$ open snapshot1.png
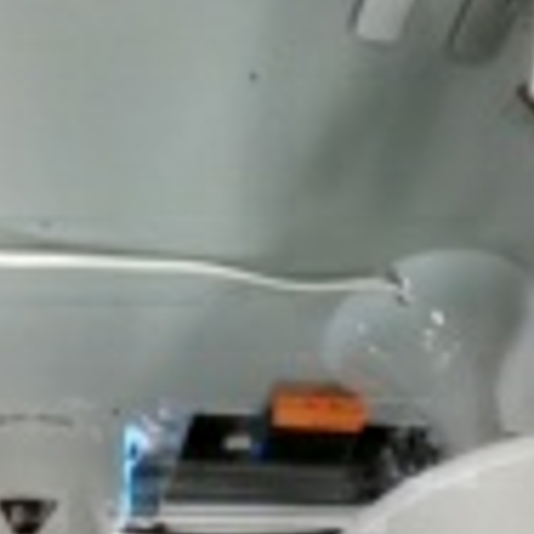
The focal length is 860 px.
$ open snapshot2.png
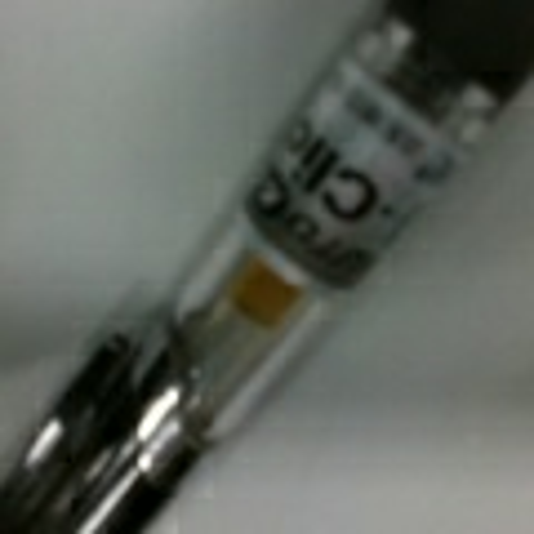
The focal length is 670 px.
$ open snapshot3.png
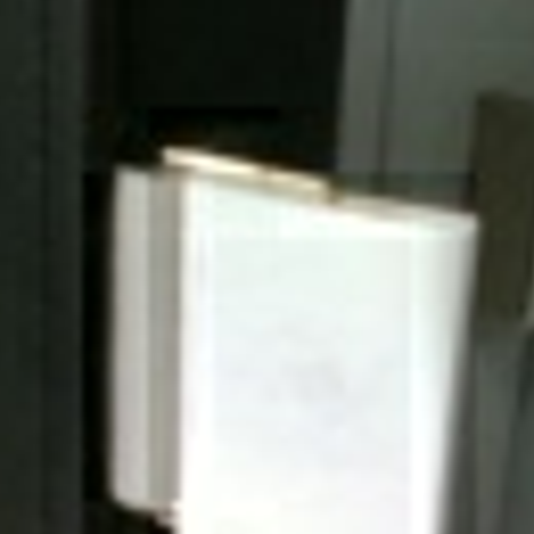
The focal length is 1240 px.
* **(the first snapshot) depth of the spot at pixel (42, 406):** 492 mm
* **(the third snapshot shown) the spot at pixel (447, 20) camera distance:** 178 mm
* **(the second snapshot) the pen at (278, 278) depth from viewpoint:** 54 mm
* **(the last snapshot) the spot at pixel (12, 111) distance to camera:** 137 mm
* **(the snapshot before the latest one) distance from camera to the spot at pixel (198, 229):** 63 mm
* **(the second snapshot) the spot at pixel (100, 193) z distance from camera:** 62 mm
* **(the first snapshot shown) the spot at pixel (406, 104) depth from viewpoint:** 394 mm
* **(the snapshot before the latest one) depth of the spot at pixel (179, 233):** 64 mm
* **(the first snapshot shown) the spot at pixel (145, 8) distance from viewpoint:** 348 mm
